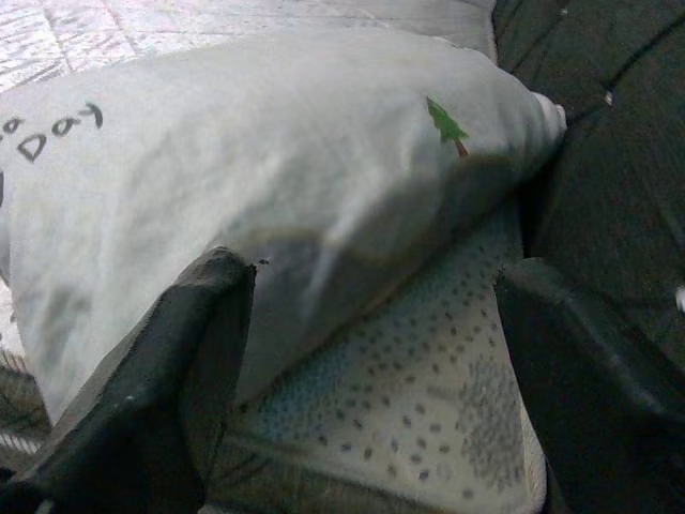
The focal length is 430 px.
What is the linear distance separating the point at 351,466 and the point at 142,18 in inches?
31.27

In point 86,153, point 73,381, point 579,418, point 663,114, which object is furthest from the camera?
point 663,114

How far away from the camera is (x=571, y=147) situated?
0.456m

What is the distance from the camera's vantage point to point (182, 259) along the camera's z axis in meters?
0.225

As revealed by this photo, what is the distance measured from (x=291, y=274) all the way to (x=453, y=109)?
21.8cm

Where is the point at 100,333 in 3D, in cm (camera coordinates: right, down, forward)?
(-11.8, 3.9, 21.3)

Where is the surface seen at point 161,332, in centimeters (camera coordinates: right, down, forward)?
(-2.7, 1.2, 6.5)

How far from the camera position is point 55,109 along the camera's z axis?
295 mm

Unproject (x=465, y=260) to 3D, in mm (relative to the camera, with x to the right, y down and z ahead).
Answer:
(126, 8, 453)

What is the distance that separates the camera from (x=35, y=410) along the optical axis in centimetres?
31.4

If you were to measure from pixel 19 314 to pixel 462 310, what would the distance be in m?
0.336

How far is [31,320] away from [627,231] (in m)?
0.391

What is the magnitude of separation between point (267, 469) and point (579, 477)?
26.7 cm

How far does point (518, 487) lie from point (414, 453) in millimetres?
75

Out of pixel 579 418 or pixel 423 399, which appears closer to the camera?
pixel 579 418

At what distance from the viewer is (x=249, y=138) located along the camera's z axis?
278 mm

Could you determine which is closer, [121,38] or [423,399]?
[423,399]

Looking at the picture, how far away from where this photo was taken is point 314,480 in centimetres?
29.4

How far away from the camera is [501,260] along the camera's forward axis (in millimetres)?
465

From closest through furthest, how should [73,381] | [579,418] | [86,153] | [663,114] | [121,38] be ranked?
[579,418] → [73,381] → [86,153] → [663,114] → [121,38]

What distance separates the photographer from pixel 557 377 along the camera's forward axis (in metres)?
0.075

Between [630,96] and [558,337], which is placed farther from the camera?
[630,96]

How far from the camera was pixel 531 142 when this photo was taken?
44.6 centimetres
